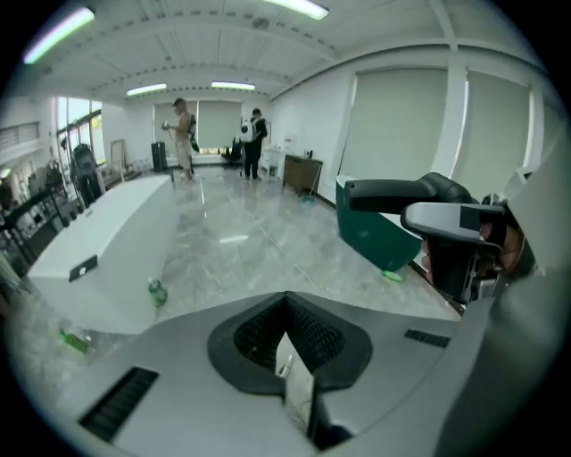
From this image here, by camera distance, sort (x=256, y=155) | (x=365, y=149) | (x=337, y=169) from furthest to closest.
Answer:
(x=256, y=155) > (x=337, y=169) > (x=365, y=149)

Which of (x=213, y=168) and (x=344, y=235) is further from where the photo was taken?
(x=213, y=168)

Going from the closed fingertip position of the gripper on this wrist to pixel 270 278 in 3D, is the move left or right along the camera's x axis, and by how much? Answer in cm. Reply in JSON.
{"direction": "left", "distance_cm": 12.3}

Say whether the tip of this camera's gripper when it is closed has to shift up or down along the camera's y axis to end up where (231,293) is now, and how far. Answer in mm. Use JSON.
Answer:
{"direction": "down", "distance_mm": 442}

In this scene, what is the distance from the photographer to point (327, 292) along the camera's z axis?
99.3cm

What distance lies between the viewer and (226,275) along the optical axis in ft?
3.292

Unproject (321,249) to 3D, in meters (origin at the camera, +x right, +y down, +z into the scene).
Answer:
(0.405, 0.270, 1.447)

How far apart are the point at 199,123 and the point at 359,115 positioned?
541.1 cm

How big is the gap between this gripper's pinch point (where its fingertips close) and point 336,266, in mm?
1299

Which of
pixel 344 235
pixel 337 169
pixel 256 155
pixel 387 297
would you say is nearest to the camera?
pixel 387 297

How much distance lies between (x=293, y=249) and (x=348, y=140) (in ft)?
7.357

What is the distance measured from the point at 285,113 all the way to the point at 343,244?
4.341 m

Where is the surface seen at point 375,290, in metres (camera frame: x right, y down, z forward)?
(0.826, 0.600, 1.030)

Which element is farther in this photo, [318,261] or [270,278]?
[318,261]

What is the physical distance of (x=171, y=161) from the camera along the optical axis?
405.6cm

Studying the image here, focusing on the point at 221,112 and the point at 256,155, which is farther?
the point at 221,112

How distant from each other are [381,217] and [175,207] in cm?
230.5

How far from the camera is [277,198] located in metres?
2.521

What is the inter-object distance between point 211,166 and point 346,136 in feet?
15.559

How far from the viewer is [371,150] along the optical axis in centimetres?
177.8

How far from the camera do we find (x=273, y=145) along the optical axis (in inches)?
178.85

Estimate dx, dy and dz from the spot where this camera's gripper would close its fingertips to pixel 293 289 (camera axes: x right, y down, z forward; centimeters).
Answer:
(5.6, 44.8, 87.6)

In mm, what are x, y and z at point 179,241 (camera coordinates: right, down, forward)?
(-1114, 174, 1216)

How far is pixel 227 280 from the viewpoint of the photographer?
0.963 meters

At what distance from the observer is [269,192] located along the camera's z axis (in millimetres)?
2785

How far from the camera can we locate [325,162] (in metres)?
2.570

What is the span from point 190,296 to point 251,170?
351.7 cm
